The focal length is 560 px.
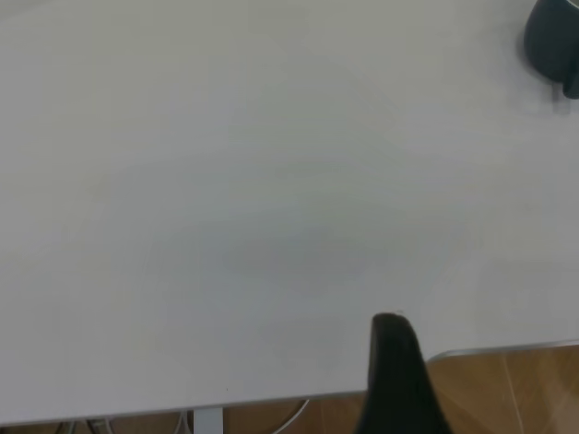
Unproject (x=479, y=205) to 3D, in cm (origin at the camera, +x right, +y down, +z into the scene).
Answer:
(16.5, -1.0, 49.2)

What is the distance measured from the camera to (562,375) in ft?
4.427

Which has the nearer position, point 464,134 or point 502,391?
point 464,134

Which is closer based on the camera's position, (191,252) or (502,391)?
(191,252)

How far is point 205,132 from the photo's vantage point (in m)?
0.536

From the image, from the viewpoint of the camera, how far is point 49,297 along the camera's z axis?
467 millimetres

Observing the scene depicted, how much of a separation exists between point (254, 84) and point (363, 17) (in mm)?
139

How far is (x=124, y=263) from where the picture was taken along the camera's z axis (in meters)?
0.478

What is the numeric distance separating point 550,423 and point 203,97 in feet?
3.865

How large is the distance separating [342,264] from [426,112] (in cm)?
17.6

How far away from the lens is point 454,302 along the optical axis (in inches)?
17.82

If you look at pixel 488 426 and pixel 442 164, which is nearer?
pixel 442 164

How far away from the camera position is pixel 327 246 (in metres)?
0.479

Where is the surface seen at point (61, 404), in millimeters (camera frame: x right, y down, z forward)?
(-171, 142, 429)

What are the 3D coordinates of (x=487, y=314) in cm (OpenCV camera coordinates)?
(15.6, 7.8, 44.7)

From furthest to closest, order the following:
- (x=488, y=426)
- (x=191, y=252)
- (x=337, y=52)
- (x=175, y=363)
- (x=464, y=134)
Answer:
1. (x=488, y=426)
2. (x=337, y=52)
3. (x=464, y=134)
4. (x=191, y=252)
5. (x=175, y=363)

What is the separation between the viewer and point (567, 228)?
47.9 centimetres

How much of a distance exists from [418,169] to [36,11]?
0.437 m

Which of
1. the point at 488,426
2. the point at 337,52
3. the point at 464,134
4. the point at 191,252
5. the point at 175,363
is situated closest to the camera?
the point at 175,363

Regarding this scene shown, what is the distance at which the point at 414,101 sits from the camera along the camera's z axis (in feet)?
1.785

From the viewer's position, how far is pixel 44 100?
55.9 cm

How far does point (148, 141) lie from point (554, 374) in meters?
1.206

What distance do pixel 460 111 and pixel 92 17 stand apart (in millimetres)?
392
